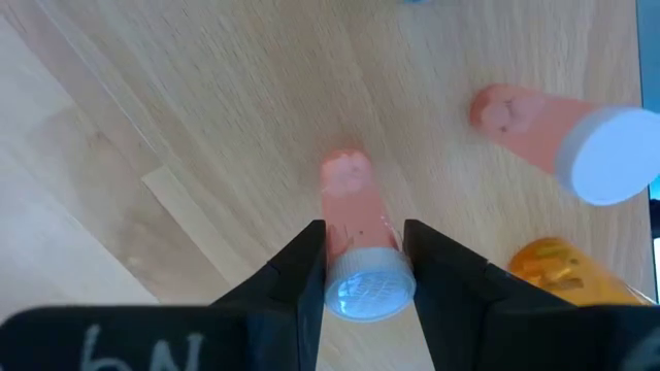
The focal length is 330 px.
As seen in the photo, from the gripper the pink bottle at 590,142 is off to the right.
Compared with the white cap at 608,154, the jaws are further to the left in the image.
